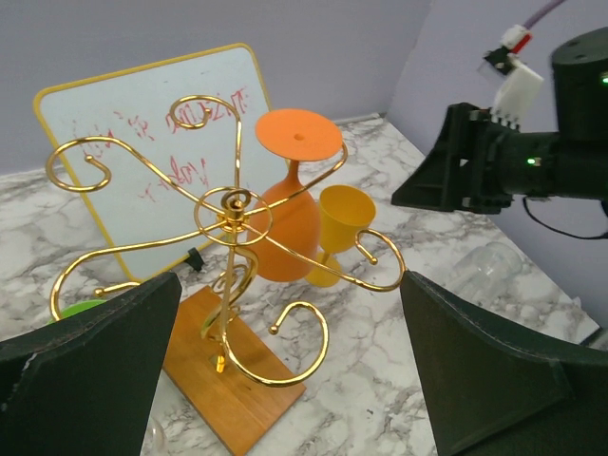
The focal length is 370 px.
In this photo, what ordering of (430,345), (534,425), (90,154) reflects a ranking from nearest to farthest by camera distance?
(534,425) < (430,345) < (90,154)

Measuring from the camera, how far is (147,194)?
1.758 feet

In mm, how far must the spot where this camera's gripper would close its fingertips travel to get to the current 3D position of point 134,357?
62

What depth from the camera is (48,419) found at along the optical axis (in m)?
0.07

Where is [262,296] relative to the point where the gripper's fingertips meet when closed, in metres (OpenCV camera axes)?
(-0.065, 0.084, 0.449)

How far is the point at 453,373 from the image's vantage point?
0.322 ft

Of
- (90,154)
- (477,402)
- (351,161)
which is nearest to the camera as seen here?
(477,402)

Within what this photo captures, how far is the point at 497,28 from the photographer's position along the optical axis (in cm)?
76.5

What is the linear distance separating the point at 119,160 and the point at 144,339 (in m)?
0.46

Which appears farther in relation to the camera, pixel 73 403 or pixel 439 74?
pixel 439 74

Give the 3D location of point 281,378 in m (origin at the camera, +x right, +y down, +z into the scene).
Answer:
(-0.034, 0.197, 0.501)

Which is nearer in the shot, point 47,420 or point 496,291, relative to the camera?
point 47,420

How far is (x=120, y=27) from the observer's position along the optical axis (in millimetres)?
570

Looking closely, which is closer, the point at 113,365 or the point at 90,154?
the point at 113,365

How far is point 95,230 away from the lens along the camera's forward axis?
0.61 m

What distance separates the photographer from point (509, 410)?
71 mm

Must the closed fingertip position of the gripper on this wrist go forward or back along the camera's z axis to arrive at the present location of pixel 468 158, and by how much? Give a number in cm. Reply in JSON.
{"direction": "forward", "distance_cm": 19.8}

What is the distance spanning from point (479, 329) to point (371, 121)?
1004 millimetres

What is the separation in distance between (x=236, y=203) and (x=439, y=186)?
212 millimetres

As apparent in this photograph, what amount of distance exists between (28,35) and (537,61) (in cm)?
87.2

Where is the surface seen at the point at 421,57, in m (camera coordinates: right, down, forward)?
(0.290, -0.445, 0.939)

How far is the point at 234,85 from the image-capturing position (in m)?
0.62

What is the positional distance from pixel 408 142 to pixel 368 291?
0.52m

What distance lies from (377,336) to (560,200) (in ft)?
1.61

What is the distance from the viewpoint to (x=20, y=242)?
56.6 cm

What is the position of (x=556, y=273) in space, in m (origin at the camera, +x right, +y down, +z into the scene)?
(0.543, 0.088, 0.803)

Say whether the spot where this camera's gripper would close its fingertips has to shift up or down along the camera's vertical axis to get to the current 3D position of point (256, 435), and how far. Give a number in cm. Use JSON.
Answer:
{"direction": "down", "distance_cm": 22.8}
